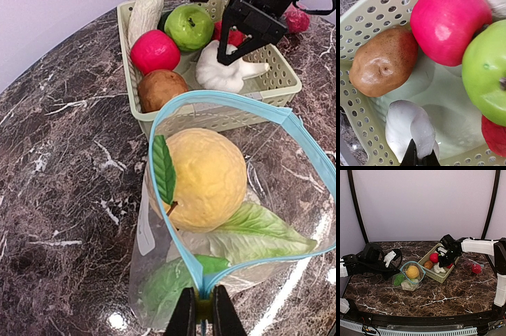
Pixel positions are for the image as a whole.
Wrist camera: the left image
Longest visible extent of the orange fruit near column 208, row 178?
7.0 cm
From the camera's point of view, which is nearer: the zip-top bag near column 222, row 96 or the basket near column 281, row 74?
the zip-top bag
